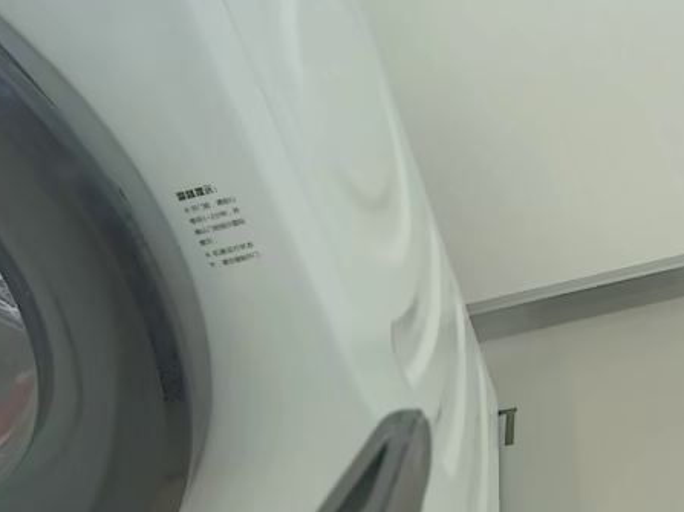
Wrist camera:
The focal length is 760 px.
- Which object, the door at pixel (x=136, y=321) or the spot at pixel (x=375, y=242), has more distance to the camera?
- the spot at pixel (x=375, y=242)
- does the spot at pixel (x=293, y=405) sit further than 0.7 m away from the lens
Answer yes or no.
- no
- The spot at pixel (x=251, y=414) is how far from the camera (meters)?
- 0.492 m
